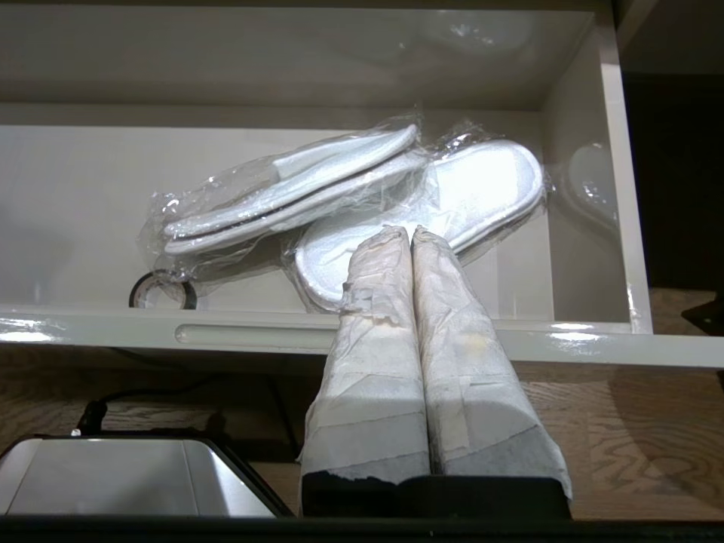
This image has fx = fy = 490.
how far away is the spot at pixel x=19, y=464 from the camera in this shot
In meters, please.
0.591 m.
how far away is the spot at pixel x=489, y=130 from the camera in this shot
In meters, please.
0.551 m.
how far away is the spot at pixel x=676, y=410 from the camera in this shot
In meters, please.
0.857 m.
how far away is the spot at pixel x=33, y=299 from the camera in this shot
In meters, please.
0.510 m.
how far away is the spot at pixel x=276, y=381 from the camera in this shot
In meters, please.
0.878 m.
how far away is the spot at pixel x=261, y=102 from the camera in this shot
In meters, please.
0.564 m.
